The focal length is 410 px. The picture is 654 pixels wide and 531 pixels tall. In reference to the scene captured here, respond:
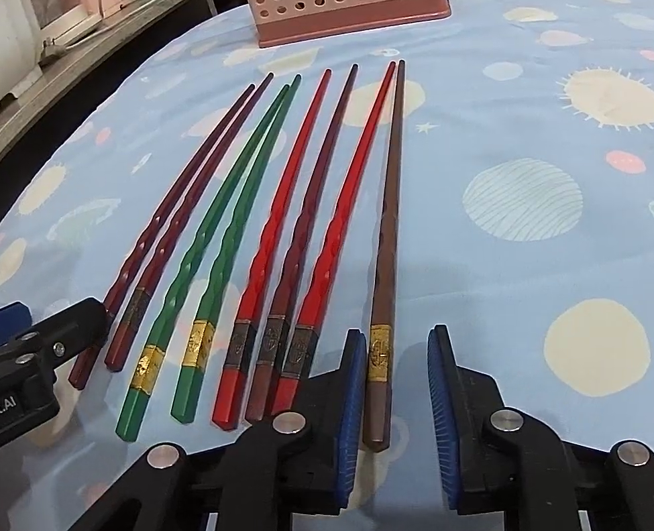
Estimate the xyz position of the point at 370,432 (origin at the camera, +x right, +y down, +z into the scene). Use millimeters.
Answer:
(11, 49, 115)

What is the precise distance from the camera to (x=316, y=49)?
12.36 inches

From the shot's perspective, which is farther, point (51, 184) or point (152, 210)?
point (51, 184)

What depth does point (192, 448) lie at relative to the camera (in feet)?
0.429

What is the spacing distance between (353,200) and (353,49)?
0.577 ft

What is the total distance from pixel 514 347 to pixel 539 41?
9.52 inches

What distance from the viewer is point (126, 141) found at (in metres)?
0.312

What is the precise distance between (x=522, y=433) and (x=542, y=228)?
0.100m

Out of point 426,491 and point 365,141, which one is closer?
point 426,491

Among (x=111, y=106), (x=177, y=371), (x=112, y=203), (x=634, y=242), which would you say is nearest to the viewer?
(x=634, y=242)

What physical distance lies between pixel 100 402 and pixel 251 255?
3.78 inches

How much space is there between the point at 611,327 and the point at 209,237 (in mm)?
174

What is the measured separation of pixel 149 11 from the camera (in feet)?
1.554

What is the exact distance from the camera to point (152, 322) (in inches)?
6.82

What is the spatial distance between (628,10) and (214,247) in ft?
1.325

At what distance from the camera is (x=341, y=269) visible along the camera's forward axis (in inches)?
6.33

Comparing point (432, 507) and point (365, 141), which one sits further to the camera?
point (365, 141)

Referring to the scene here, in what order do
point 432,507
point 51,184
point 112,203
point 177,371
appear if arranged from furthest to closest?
point 51,184
point 112,203
point 177,371
point 432,507

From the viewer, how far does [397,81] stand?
0.241 meters

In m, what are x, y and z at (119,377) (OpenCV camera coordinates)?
(-0.092, 0.048, 0.160)

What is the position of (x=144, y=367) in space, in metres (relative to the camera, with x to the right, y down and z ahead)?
(-0.075, 0.041, 0.155)

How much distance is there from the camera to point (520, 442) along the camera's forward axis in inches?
2.58

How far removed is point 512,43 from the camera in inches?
9.63
